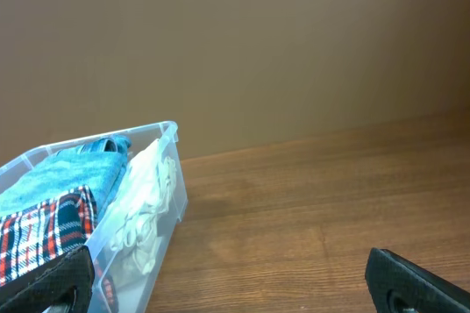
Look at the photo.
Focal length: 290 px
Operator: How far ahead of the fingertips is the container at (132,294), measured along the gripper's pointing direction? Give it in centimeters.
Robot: ~13.0 centimeters
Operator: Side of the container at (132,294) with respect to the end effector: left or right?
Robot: Left
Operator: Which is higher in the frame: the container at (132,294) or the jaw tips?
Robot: The jaw tips
